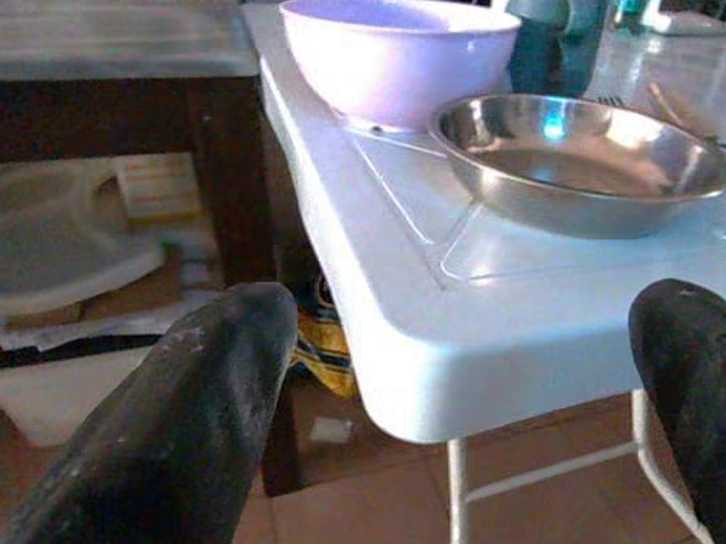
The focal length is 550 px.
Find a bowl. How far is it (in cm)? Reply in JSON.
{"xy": [382, 59], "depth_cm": 27.8}
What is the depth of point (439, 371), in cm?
17.5
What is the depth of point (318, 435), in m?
0.966
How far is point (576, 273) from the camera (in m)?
0.215
